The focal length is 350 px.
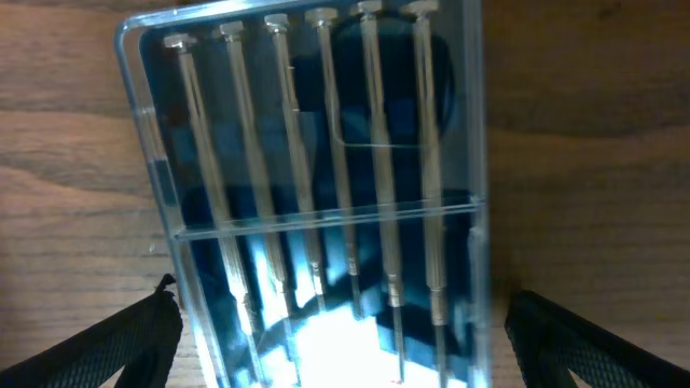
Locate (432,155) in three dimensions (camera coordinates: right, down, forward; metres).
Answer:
(0.022, -0.009, 0.085)

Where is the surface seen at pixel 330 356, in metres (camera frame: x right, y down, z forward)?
(-0.003, 0.047, 0.100)

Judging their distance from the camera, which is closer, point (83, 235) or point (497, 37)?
point (497, 37)

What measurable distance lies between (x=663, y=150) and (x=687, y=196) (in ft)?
0.05

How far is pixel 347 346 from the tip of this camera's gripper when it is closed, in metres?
0.01

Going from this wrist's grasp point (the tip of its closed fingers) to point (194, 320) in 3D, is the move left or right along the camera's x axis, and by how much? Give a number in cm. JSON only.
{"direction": "left", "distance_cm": 4.3}

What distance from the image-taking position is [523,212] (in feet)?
0.29

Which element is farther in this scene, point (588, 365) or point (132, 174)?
point (132, 174)

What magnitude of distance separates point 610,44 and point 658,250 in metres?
0.05

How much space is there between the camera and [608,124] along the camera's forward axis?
0.272 feet

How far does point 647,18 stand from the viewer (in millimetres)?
76

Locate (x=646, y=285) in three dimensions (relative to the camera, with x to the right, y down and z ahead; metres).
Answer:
(0.082, 0.025, 0.093)

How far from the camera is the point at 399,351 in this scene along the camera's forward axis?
0.325 ft

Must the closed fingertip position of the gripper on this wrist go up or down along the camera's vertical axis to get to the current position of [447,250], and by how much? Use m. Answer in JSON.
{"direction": "up", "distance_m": 0.020}

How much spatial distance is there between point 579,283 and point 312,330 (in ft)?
0.24

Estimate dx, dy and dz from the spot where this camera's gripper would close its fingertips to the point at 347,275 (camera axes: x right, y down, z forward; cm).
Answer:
(0.2, -1.3, -0.1)

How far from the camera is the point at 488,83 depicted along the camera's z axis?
0.08m

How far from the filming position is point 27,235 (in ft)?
0.33

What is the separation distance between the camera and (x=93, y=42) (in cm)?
8.5

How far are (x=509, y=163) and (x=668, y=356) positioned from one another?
7.4cm

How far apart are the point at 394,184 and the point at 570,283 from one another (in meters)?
0.06

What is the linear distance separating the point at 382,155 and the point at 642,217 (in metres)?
0.07

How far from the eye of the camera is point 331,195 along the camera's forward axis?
89 mm

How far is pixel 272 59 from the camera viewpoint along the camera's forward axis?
8.2 cm
